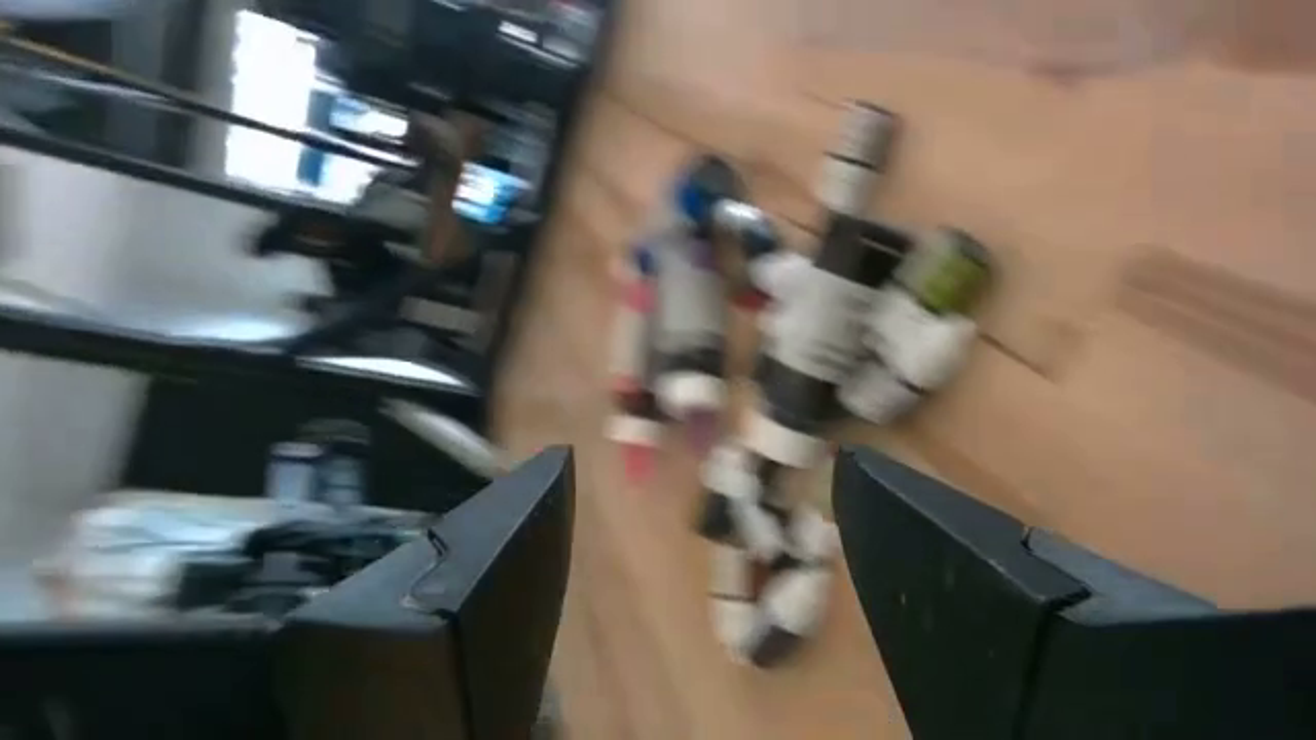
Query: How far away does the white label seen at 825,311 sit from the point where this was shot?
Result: It's about 23.9 cm away.
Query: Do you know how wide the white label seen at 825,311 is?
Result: About 3.1 cm.
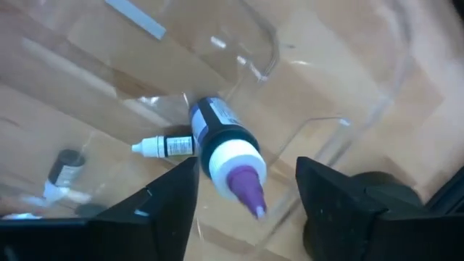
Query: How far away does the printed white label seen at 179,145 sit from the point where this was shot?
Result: It's about 18.7 cm away.
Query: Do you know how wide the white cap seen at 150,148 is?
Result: About 1.5 cm.
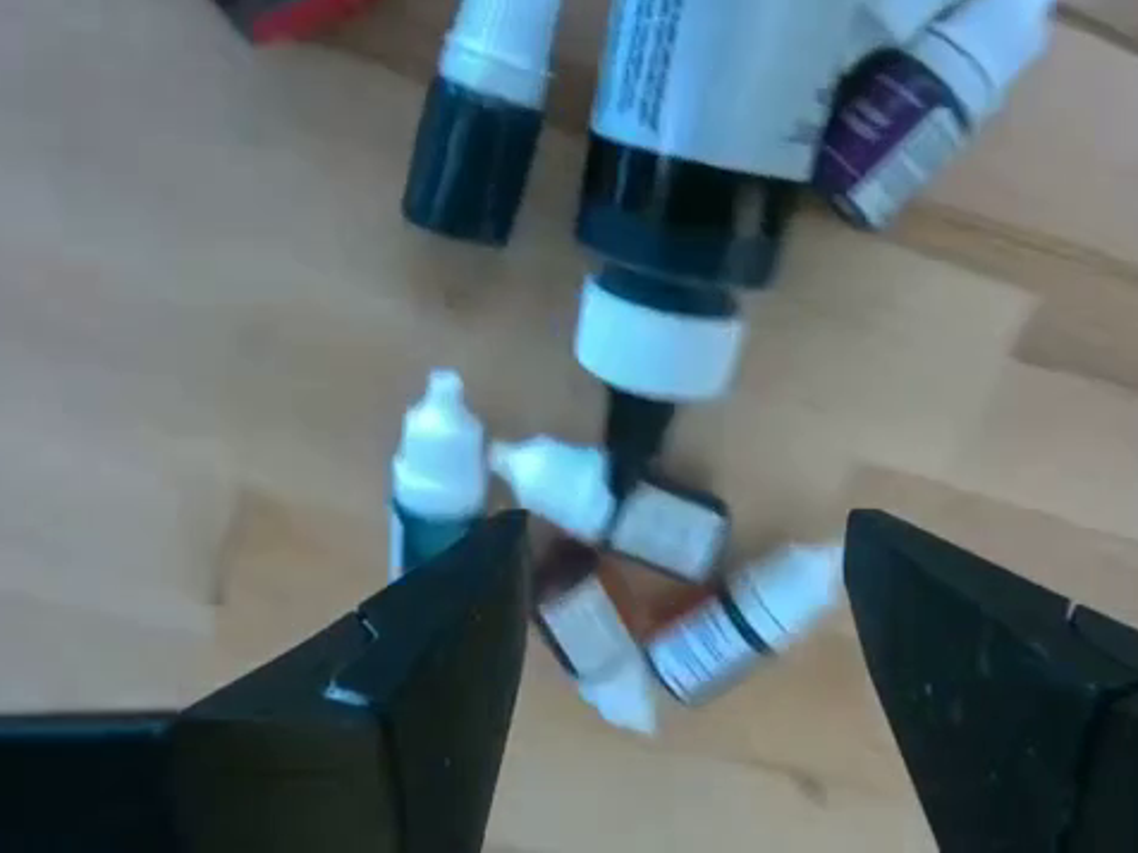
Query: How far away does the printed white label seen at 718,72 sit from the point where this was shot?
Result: It's about 10.4 cm away.
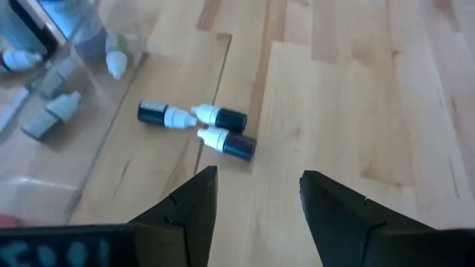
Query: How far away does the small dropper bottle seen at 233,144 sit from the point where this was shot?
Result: It's about 18.6 cm away.
